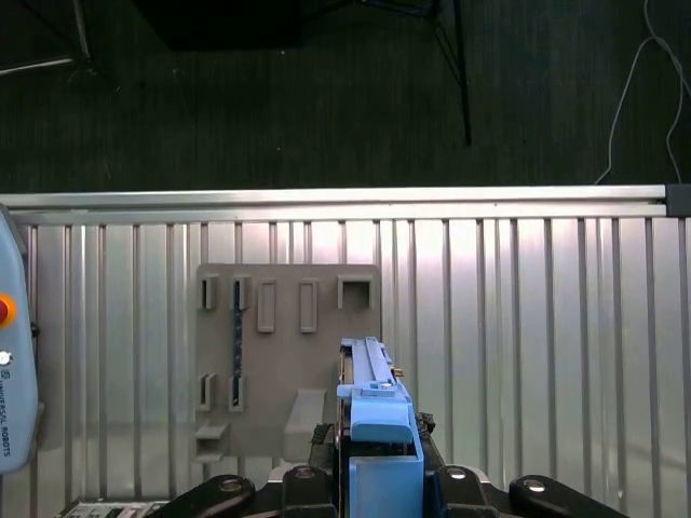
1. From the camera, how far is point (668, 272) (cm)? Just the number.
49.6
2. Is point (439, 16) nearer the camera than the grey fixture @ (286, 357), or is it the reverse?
grey fixture @ (286, 357)
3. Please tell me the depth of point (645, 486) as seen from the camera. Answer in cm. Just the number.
49.0
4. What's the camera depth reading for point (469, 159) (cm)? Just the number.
132.1
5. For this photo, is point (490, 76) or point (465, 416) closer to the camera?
point (465, 416)
